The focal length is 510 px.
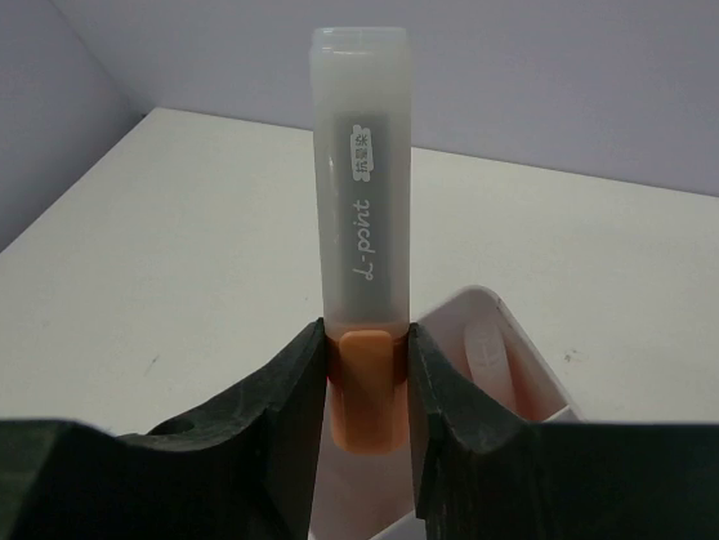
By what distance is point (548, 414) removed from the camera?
0.17 m

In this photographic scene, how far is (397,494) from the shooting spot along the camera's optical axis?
24.7 centimetres

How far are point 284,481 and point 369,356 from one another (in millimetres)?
51

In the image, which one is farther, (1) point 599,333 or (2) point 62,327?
(2) point 62,327

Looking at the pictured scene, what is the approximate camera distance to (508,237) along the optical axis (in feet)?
1.17

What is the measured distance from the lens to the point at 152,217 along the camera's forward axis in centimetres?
51.1

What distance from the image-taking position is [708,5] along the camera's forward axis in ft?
0.80

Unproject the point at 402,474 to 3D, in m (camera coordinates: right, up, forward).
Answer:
(0.021, -0.100, 0.244)

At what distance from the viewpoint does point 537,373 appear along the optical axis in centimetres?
17.2

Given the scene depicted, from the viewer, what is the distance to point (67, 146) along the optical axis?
2.081 feet

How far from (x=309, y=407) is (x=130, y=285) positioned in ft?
1.30

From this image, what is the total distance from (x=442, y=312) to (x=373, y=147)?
0.08 m

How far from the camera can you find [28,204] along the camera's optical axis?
24.19 inches

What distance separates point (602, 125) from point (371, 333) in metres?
0.28

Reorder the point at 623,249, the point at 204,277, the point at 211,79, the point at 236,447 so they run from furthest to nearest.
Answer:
the point at 211,79 → the point at 204,277 → the point at 623,249 → the point at 236,447

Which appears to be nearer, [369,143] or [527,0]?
[369,143]

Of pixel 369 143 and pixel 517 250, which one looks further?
pixel 517 250

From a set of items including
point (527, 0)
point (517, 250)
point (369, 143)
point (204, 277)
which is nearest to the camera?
point (369, 143)

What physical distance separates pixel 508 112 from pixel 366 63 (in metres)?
0.28

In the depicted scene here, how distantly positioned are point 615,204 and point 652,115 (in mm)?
64

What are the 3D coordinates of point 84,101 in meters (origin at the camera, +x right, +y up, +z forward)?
(-0.339, 0.208, 0.638)

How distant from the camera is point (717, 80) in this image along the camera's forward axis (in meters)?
0.27

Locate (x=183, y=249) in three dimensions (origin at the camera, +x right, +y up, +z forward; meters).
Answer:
(-0.158, 0.019, 0.463)
